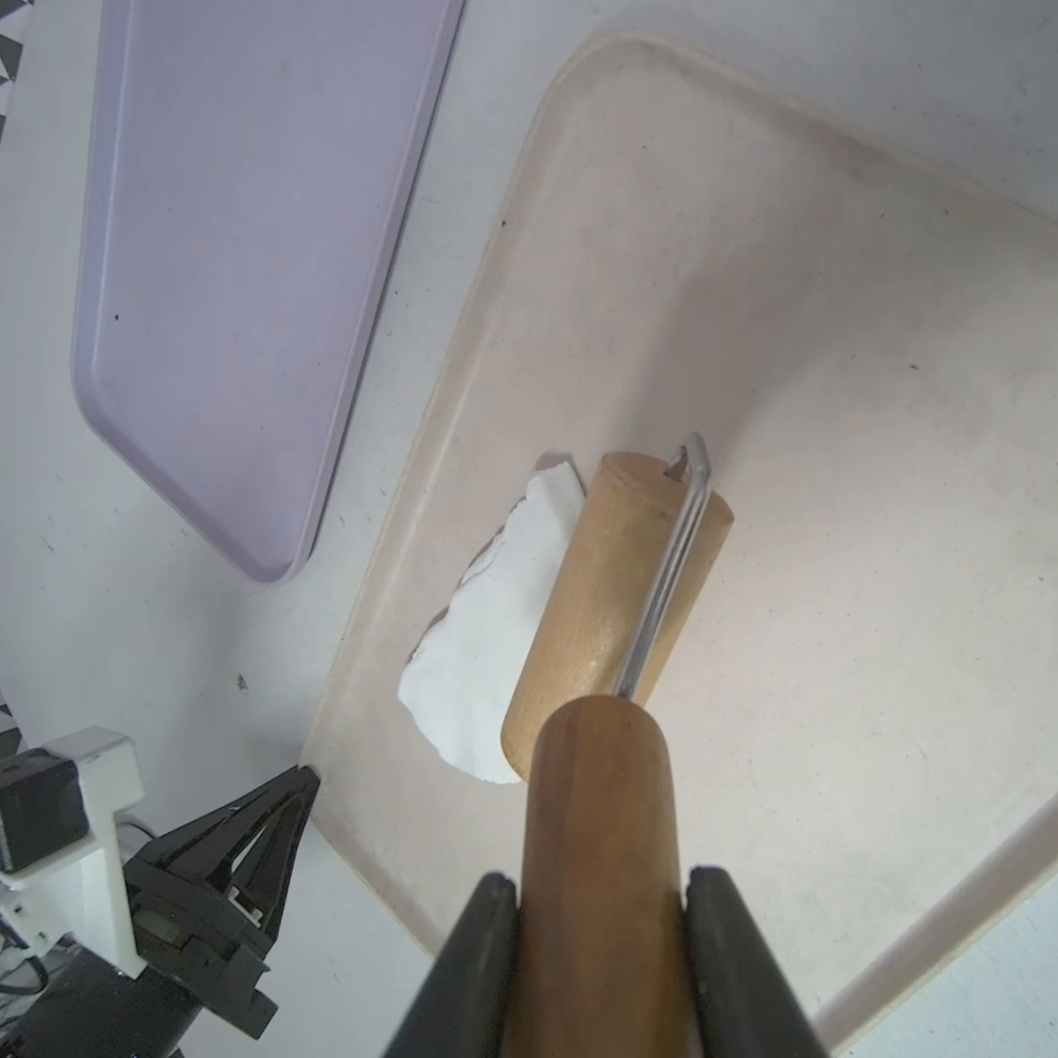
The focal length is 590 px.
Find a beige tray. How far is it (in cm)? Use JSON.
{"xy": [1043, 479], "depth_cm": 17.1}
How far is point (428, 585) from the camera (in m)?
0.280
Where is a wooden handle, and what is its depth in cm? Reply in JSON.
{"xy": [602, 997], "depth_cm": 6.6}
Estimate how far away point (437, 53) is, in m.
0.236
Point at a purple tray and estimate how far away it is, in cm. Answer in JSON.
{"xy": [261, 104], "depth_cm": 28.2}
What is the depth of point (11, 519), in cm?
48.4
